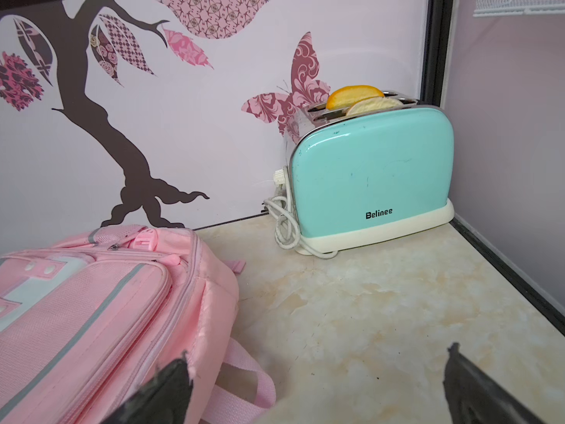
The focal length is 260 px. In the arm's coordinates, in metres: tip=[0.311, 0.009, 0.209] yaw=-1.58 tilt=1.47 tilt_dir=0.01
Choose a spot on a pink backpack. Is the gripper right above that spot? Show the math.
Pink backpack: pixel (83, 312)
Going straight down, the gripper lands: below the picture
Error right in the picture ~ -0.271 m
Error up in the picture ~ 0.133 m
Picture right, in the arm's axes = (cos(yaw), sin(yaw)) = (cos(-1.58), sin(-1.58)) = (-0.009, -1.000)
Picture up, in the arm's axes = (-sin(yaw), cos(yaw)) = (1.000, -0.009)
Move = error right * picture right + error up * picture up = -0.271 * (-0.009, -1.000) + 0.133 * (1.000, -0.009) = (0.135, 0.270) m
Target = tip + move = (0.311, 0.009) + (0.135, 0.270) = (0.446, 0.279) m
Length of the move = sqrt(0.135**2 + 0.270**2) = 0.302 m
Lined up (within 0.02 m)? 0.302 >= 0.02, so no
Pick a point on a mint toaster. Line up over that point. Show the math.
Mint toaster: pixel (364, 179)
Going straight down, the gripper lands: below the picture
Error right in the picture ~ 0.053 m
Error up in the picture ~ 0.305 m
Picture right, in the arm's axes = (cos(yaw), sin(yaw)) = (cos(-1.58), sin(-1.58)) = (-0.009, -1.000)
Picture up, in the arm's axes = (-sin(yaw), cos(yaw)) = (1.000, -0.009)
Move = error right * picture right + error up * picture up = 0.053 * (-0.009, -1.000) + 0.305 * (1.000, -0.009) = (0.305, -0.056) m
Target = tip + move = (0.311, 0.009) + (0.305, -0.056) = (0.616, -0.047) m
Length of the move = sqrt(0.305**2 + (-0.056)**2) = 0.310 m
Lined up before moving (within 0.02 m)? 0.310 >= 0.02, so no
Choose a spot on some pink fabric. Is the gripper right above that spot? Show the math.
Pink fabric: pixel (230, 412)
Going straight down, the gripper lands: below the picture
Error right in the picture ~ -0.112 m
Error up in the picture ~ 0.065 m
Picture right, in the arm's axes = (cos(yaw), sin(yaw)) = (cos(-1.58), sin(-1.58)) = (-0.009, -1.000)
Picture up, in the arm's axes = (-sin(yaw), cos(yaw)) = (1.000, -0.009)
Move = error right * picture right + error up * picture up = -0.112 * (-0.009, -1.000) + 0.065 * (1.000, -0.009) = (0.066, 0.111) m
Target = tip + move = (0.311, 0.009) + (0.066, 0.111) = (0.377, 0.120) m
Length of the move = sqrt(0.066**2 + 0.111**2) = 0.129 m
Lined up (within 0.02 m)? 0.129 >= 0.02, so no
